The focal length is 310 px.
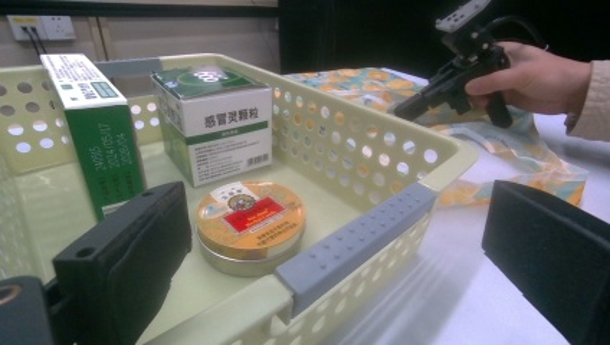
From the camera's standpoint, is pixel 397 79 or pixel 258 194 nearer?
pixel 258 194

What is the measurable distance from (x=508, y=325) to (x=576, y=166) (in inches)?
10.95

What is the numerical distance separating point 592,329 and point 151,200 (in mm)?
101

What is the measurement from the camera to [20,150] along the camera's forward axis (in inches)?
10.00

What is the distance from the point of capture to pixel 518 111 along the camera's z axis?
399mm

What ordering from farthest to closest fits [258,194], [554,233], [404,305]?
1. [258,194]
2. [404,305]
3. [554,233]

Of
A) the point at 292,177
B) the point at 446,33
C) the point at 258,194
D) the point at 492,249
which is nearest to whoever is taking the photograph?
the point at 492,249

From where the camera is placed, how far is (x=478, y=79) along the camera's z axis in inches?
13.84

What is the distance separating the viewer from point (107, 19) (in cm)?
124.2

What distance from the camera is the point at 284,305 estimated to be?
0.08m

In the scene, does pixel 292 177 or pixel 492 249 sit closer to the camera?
pixel 492 249

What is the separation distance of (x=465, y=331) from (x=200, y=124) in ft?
0.72

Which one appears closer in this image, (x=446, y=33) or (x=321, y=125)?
(x=321, y=125)

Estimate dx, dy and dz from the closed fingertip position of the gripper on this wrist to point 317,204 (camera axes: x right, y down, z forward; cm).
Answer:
(0.0, 1.8, 14.0)

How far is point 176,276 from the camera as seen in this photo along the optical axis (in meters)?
0.18

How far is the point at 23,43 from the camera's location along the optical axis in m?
1.11

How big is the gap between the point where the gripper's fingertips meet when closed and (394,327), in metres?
0.10

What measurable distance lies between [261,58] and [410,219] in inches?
72.82

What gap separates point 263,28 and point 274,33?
0.08 metres

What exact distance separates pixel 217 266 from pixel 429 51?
2.981ft

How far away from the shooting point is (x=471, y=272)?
0.21 meters

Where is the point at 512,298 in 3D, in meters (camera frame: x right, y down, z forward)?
(0.128, 0.077, 0.191)

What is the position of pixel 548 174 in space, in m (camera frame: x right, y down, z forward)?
(0.248, 0.002, 0.315)

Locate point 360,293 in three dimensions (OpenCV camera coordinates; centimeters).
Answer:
(2.9, 6.4, 16.4)

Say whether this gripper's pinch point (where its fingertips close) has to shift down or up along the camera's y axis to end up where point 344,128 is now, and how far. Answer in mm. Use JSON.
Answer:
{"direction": "up", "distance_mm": 41}

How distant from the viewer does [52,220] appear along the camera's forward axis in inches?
8.48

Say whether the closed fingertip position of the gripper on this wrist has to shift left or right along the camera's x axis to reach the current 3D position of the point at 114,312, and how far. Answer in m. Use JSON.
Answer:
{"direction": "left", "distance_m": 0.045}
